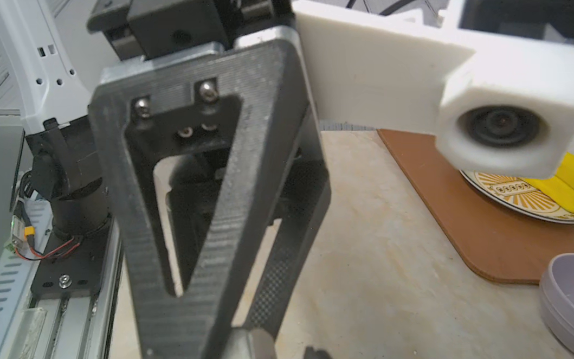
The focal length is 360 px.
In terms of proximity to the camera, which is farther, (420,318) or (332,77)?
(420,318)

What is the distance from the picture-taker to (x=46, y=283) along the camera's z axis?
0.355m

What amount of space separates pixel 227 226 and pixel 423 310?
39.8 centimetres

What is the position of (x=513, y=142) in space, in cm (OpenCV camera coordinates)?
(6.4, -1.1, 11.5)

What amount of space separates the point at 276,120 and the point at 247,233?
0.089ft

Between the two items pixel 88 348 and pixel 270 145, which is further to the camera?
pixel 88 348

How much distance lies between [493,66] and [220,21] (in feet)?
0.244

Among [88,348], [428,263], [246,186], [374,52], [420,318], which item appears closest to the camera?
[246,186]

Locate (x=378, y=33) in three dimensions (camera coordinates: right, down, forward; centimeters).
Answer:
(2.6, -4.0, 10.8)

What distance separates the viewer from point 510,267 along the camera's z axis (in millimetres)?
496

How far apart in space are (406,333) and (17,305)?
1.293 feet

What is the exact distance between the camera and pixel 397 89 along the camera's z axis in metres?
0.119

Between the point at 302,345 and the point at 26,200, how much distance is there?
0.374m

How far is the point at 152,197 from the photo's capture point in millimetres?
101

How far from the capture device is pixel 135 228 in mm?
94

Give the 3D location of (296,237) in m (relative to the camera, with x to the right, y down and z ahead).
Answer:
(0.002, 0.019, 0.132)

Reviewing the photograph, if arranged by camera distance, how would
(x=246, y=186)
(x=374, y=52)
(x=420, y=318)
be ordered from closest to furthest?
(x=246, y=186), (x=374, y=52), (x=420, y=318)

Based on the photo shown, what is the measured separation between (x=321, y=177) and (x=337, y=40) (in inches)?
1.86

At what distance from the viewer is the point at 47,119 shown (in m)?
0.328

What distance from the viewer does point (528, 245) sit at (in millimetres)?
533

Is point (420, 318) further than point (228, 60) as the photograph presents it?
Yes

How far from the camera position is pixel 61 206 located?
0.371 meters

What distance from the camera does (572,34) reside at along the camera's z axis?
102mm
